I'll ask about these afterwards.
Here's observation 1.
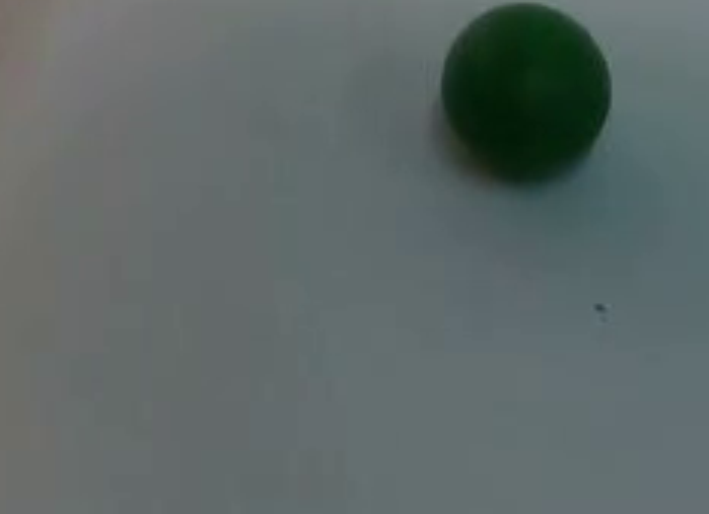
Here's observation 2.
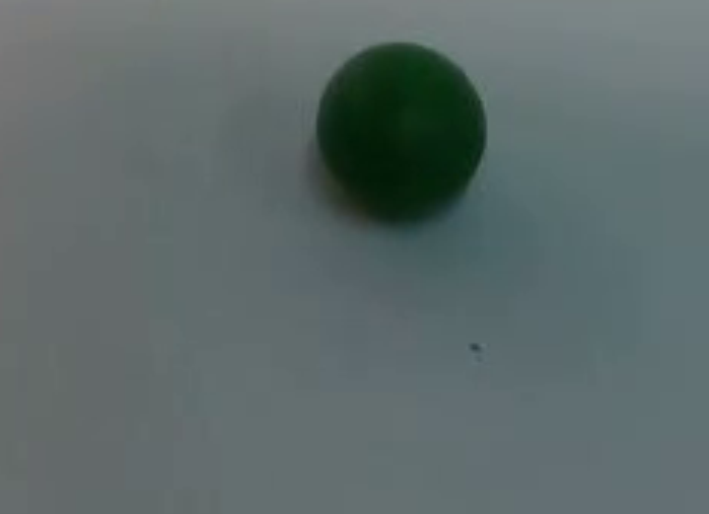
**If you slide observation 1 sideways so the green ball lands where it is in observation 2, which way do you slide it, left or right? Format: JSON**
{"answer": "left"}

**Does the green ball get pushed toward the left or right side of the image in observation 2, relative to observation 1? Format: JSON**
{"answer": "left"}

